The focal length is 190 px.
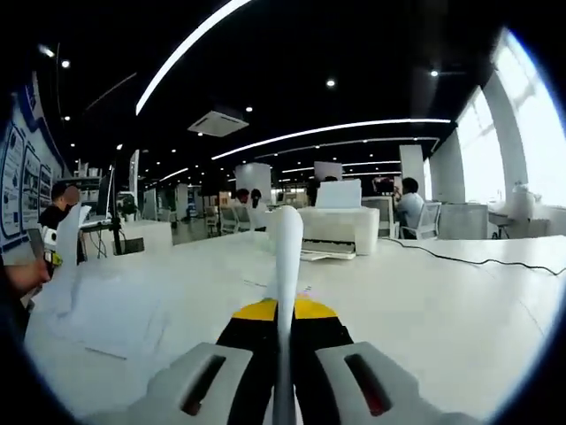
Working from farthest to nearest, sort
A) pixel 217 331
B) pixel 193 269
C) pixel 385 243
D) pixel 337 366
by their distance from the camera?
1. pixel 385 243
2. pixel 193 269
3. pixel 217 331
4. pixel 337 366

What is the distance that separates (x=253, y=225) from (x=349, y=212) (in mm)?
2765

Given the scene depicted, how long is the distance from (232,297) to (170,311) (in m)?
0.129

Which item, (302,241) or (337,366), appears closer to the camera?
(337,366)

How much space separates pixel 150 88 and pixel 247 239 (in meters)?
2.484

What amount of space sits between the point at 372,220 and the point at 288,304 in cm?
51.2

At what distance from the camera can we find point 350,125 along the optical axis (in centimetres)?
360.4

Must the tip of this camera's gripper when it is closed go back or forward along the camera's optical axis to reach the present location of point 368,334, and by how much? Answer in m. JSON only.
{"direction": "forward", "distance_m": 0.073}

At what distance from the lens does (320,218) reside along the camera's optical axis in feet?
2.076

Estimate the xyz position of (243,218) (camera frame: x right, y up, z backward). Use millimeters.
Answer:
(-736, -60, -3357)

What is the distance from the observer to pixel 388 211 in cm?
188.7

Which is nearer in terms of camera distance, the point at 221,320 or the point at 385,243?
the point at 221,320

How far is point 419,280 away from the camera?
32.6cm

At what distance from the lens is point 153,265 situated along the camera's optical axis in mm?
489

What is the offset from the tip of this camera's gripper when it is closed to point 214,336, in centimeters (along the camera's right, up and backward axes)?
(-11.0, -11.7, -8.4)

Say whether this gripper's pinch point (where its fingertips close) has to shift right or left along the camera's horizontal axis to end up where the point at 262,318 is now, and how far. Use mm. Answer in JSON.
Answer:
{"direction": "left", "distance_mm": 22}

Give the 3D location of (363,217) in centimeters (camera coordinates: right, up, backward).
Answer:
(24.2, -0.7, -53.4)

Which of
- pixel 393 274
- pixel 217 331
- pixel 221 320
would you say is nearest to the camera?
pixel 217 331

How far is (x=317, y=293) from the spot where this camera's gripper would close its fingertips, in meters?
0.250

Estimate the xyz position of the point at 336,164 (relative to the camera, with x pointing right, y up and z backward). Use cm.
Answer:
(96.3, 92.7, -322.3)

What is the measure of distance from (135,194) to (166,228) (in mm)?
1708

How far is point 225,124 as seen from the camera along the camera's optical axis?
3.190 m

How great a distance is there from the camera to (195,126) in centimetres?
305.1

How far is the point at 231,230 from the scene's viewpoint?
371.6cm

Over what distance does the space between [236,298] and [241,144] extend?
5108 millimetres

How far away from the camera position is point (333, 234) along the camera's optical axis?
640 millimetres

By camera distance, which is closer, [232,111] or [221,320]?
[221,320]
